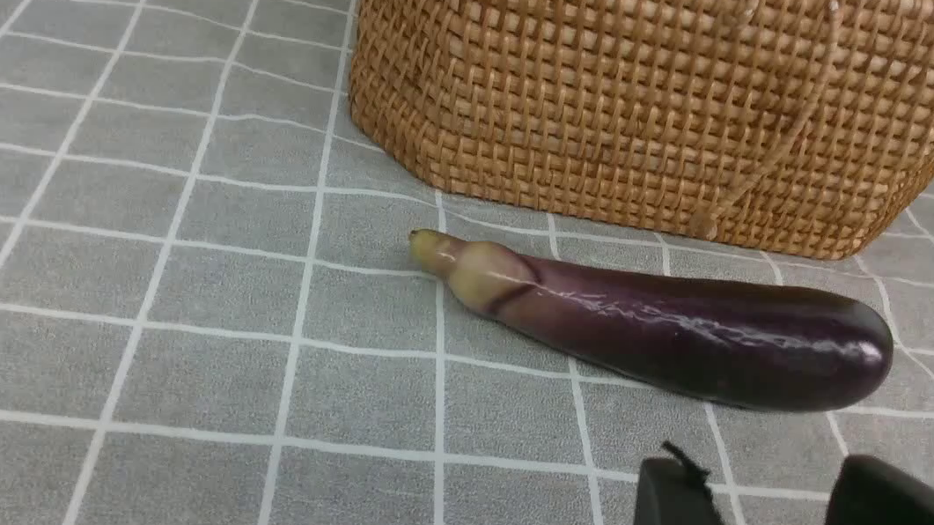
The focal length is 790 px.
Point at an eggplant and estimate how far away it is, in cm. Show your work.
Position in the image: (678, 331)
Opposite edges: (455, 299), (891, 366)
Size in the image = sqrt((891 - 455)^2 + (366 - 299)^2) = 441 px
Real size ≈ 14.8 cm
Distance = focal length * real size / size in the image = 790 * 14.8 / 441 = 26.5 cm
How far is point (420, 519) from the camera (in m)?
0.233
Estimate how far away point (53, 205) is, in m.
0.291
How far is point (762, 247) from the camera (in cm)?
34.6
